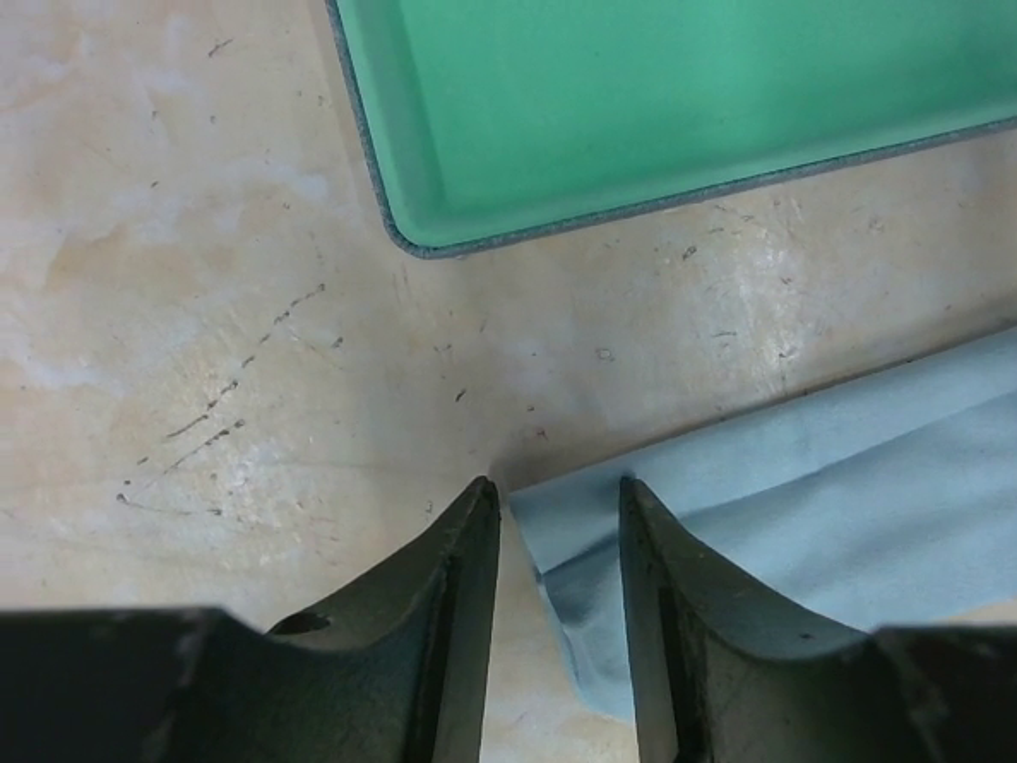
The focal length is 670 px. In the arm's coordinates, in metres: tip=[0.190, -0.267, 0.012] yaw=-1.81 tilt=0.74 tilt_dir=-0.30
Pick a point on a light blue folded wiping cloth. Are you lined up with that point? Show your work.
Light blue folded wiping cloth: at (856, 462)
Going straight down, the gripper lands at: (560, 496)
Gap right in the picture ≈ 0.068 m
Gap up in the picture ≈ 0.006 m
Picture right, in the arm's axes = (cos(yaw), sin(yaw)) = (cos(-1.81), sin(-1.81)) = (-0.237, -0.972)
Picture up, in the arm's axes = (-sin(yaw), cos(yaw)) = (0.972, -0.237)
Move = gap right · picture right + gap up · picture up = 0.068 · (-0.237, -0.972) + 0.006 · (0.972, -0.237) = (-0.010, -0.068) m
Goal = tip + move = (0.190, -0.267) + (-0.010, -0.068) = (0.180, -0.335) m
Distance to move = √((-0.010)² + (-0.068)²) = 0.069 m
Lined up (within 0.02 m)? 0.069 ≥ 0.02, so no
